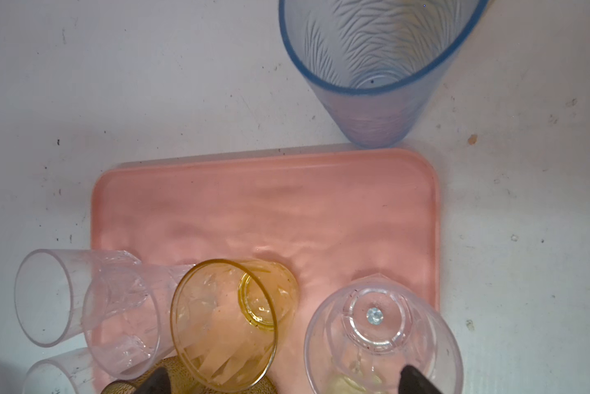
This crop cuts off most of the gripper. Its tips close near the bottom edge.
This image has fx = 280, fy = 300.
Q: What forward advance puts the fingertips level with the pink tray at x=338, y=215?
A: 16.9 centimetres
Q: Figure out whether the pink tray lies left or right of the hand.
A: right
